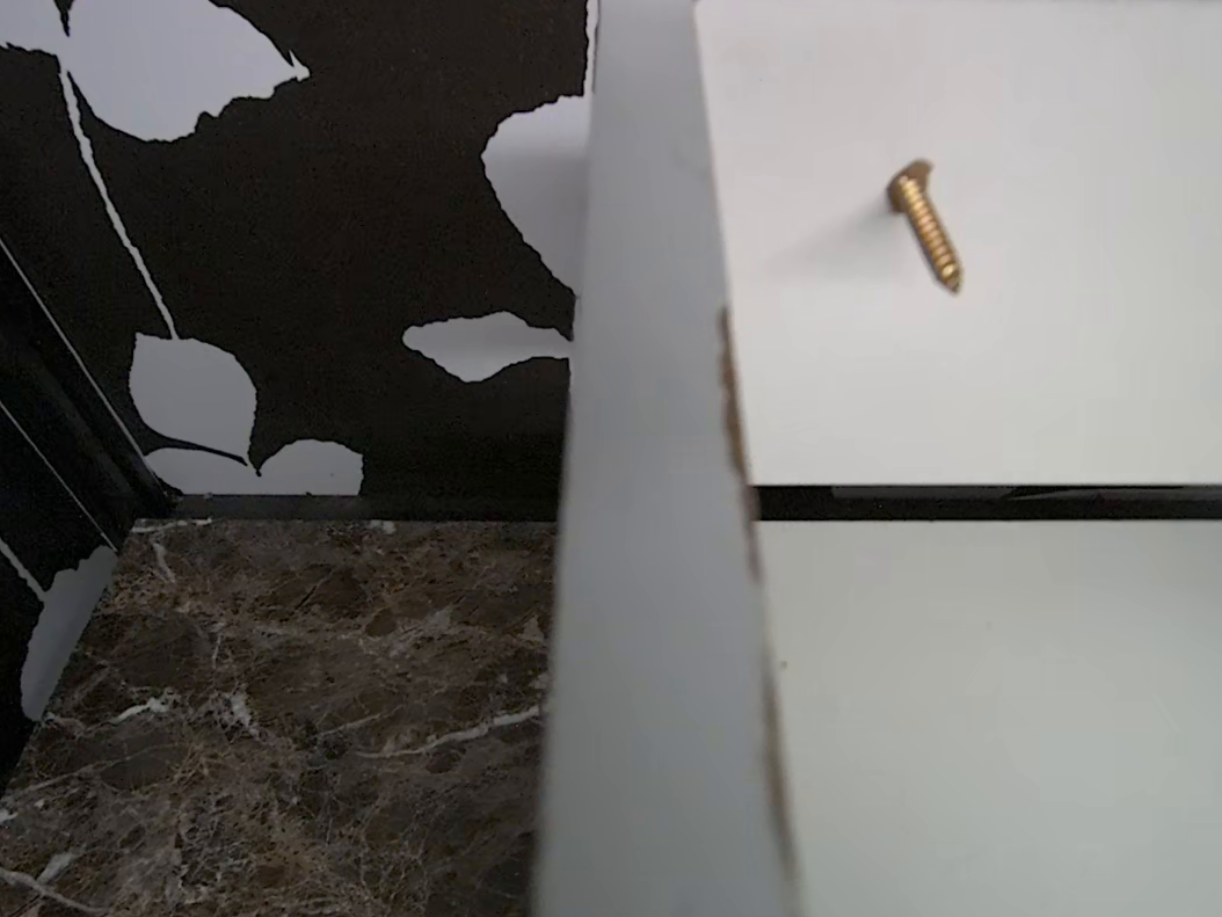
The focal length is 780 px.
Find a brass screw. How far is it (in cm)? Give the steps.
Position in the image: (928, 226)
Edges: (905, 167), (941, 287)
Size in pixels = sqrt((941 - 905)**2 + (287 - 167)**2) = 125 px
Actual size ~ 1.6 cm
Depth = focal length * actual size / size in pixels = 780 * 1.6 / 125 = 10.0 cm
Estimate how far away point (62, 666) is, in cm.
46.6
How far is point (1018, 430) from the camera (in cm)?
14.2
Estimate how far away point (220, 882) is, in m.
0.359
